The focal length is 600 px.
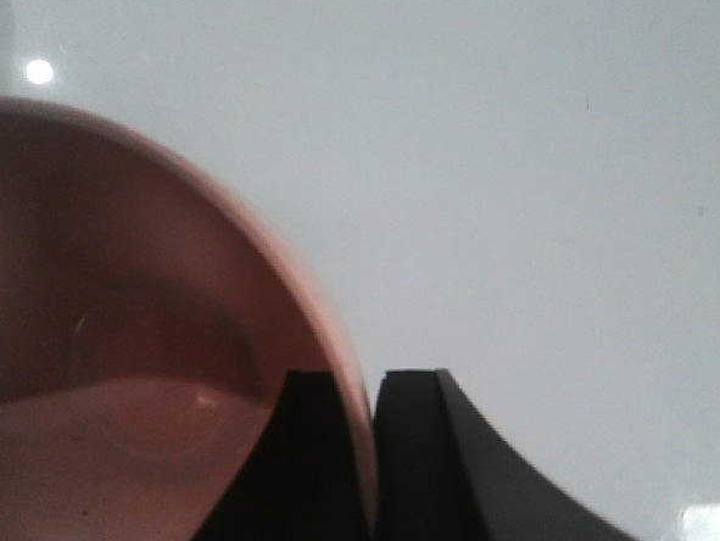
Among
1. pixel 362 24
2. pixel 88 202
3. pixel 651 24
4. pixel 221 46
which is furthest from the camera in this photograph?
pixel 651 24

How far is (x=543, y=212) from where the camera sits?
0.360 metres

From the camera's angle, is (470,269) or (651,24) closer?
(470,269)

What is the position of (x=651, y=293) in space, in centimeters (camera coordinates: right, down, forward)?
(17.5, 1.3, 36.6)

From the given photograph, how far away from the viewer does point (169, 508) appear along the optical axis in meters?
0.156

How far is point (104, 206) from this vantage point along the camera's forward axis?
14.4 centimetres

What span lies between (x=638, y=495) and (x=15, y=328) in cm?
32.0

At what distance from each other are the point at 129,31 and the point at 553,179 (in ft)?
0.846

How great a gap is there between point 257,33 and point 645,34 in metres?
0.261

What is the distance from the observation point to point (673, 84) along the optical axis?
0.403 meters

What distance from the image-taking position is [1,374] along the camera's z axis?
0.156 m

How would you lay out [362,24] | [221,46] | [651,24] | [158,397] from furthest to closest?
[651,24] > [362,24] > [221,46] > [158,397]

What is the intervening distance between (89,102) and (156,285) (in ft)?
0.628

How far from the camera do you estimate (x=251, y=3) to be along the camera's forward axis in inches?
13.59

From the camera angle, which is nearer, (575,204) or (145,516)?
(145,516)

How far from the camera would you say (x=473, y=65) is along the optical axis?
1.215ft

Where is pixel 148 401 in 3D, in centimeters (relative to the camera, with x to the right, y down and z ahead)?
(-5.7, 3.5, 16.3)

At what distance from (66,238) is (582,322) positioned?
0.948 feet

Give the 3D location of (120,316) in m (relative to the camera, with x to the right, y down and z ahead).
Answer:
(-0.066, 0.012, 0.165)

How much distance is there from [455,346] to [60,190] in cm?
23.5

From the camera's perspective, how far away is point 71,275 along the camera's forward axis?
6.14 inches

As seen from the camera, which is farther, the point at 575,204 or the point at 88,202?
the point at 575,204

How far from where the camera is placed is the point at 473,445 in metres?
0.085
